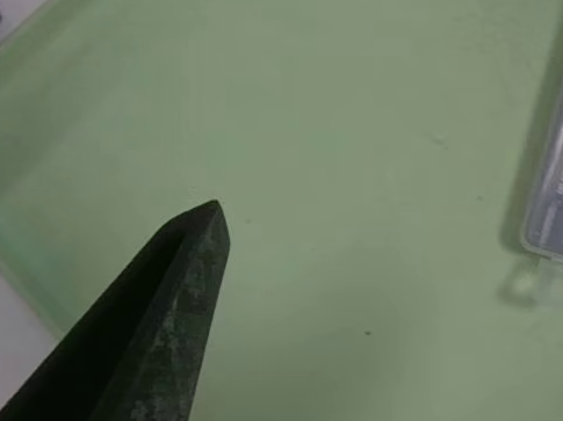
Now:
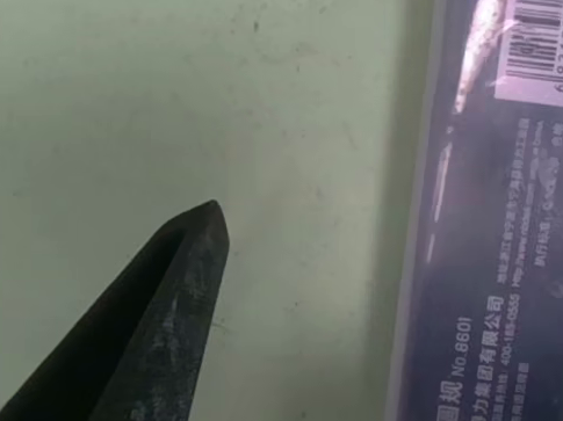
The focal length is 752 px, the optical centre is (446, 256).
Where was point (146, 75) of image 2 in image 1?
[434, 22]
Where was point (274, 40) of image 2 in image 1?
[499, 15]
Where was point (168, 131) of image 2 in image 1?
[439, 49]
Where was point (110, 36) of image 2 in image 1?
[420, 2]
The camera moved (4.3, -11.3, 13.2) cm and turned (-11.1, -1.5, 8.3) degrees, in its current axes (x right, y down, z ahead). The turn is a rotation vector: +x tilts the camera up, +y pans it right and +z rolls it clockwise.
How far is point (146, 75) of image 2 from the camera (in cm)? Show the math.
Match in image 1: (434, 22)
Lens distortion: small
Corrected for the turn = (434, 22) rotated by (11.1, 1.5, -8.3) degrees = (406, -146)
Parallax in x = 406 - 146 = 260 px
Pixels from centre = 406 - 446 = -40 px
Depth = (focal length * move right - pixels from centre * move ahead) / parallax = (752 * 4.3 - (-40) * 13.2) / 260 = (3233.6 - (-528)) / 260 = 3761.6 / 260 = 14.5 cm
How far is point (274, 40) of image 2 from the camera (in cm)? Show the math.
Match in image 1: (499, 15)
Lens distortion: small
Corrected for the turn = (499, 15) rotated by (11.1, 1.5, -8.3) degrees = (475, -166)
Parallax in y = -166 - 40 = -206 px
Pixels from centre = -166 - 256 = -422 px
Depth = (focal length * move down - pixels from centre * move ahead) / parallax = (752 * (-11.3) - (-422) * 13.2) / (-206) = (-8497.6 - (-5570.4)) / (-206) = -2927.2 / (-206) = 14.2 cm
